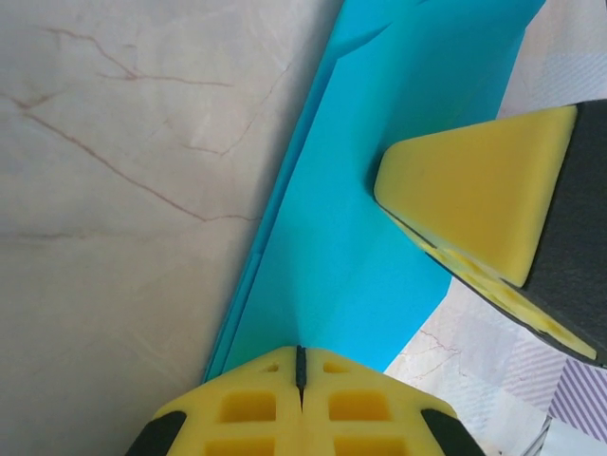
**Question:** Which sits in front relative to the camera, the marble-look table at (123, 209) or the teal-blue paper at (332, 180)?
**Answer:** the marble-look table

